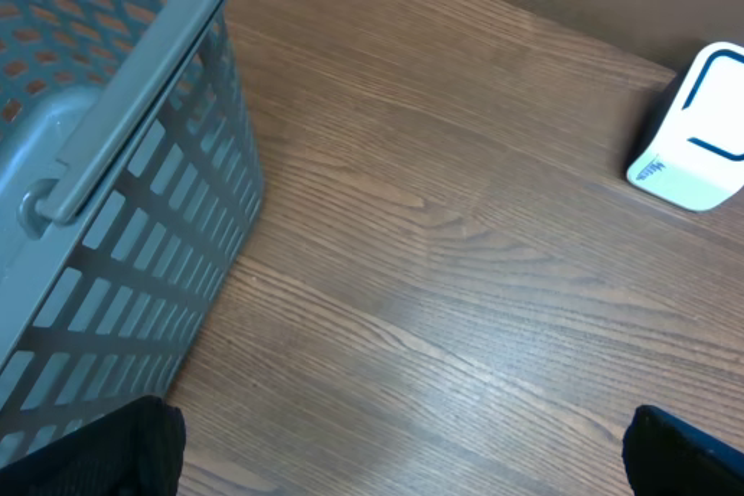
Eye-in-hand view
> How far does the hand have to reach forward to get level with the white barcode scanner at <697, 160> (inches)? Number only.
13.3
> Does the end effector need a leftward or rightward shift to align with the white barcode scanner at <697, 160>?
right
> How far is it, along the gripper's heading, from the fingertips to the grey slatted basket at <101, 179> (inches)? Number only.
3.4
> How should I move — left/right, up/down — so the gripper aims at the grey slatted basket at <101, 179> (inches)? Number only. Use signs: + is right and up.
(-4.1, 1.0)
